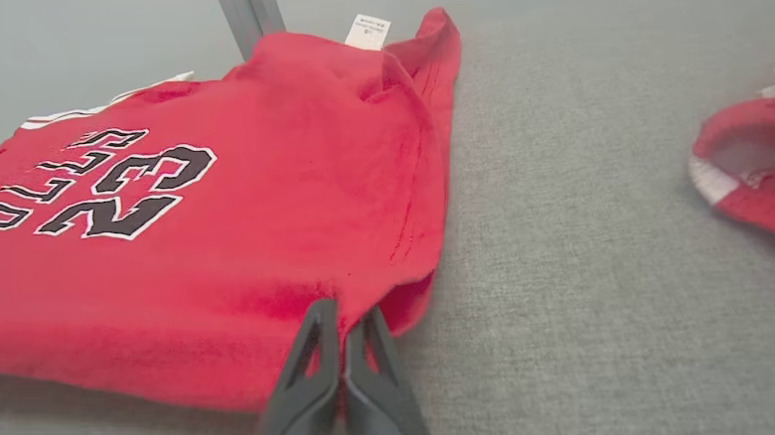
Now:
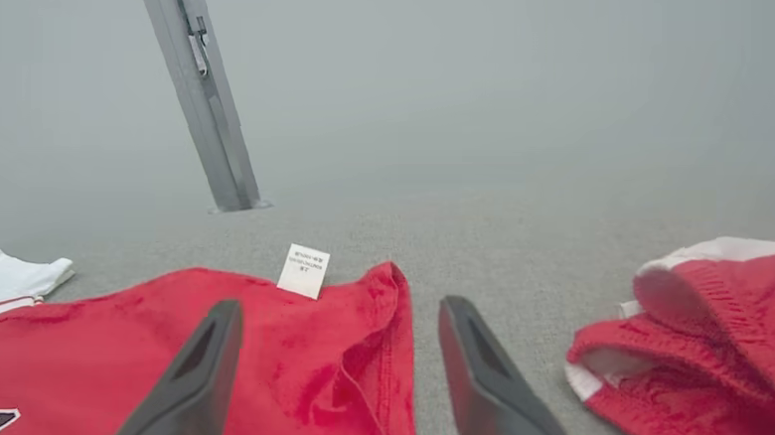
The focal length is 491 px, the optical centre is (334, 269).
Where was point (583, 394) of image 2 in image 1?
[714, 197]
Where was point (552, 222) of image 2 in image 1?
[656, 25]
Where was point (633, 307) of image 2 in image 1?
out of view
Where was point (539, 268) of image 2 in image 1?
[642, 73]
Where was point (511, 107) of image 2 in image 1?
out of view
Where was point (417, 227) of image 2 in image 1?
[485, 50]
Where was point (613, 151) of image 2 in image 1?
out of view
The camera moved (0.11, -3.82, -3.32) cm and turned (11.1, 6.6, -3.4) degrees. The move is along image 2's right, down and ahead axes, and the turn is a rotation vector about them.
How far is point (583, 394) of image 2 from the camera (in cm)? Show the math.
In image 1: (714, 197)
Lens distortion: too large to triangulate
Depth by eye ≈ 20.7 cm
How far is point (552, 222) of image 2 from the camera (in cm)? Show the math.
In image 1: (656, 25)
Lens distortion: too large to triangulate
Depth by eye ≈ 34.1 cm
